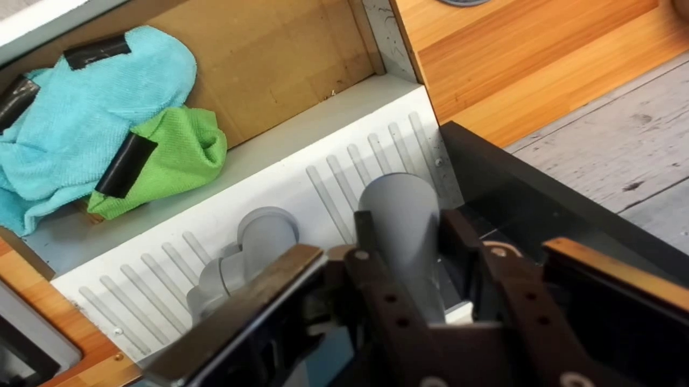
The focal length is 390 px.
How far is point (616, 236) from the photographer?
0.178 meters

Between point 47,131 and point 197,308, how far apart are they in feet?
0.593

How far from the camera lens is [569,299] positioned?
12.1cm

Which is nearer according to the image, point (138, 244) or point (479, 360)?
point (479, 360)

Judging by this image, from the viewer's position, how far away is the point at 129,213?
0.337 m

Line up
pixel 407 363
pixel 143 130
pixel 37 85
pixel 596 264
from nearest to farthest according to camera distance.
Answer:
pixel 407 363
pixel 596 264
pixel 143 130
pixel 37 85

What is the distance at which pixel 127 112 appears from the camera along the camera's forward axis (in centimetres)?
29.3

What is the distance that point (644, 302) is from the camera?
3.88 inches

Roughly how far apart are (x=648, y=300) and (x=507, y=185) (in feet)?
0.526

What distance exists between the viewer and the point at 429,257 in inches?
6.11

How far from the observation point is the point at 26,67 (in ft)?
1.031

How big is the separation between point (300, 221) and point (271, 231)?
0.114 ft

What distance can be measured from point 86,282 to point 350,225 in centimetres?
21.3

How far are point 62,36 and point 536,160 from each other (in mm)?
393

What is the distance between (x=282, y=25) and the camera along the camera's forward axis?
1.147ft

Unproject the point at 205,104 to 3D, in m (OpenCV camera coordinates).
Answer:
(-0.126, -0.082, 0.362)

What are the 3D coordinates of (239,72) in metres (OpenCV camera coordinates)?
(-0.094, -0.110, 0.358)

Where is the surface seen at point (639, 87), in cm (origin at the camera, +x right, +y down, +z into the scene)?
(25.7, -9.2, 34.2)

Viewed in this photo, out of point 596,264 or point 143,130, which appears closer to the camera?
point 596,264

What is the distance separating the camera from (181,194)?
1.063 ft

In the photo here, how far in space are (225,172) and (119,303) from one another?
0.136m

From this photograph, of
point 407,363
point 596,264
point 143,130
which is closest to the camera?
point 407,363

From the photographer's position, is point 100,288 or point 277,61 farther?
point 277,61
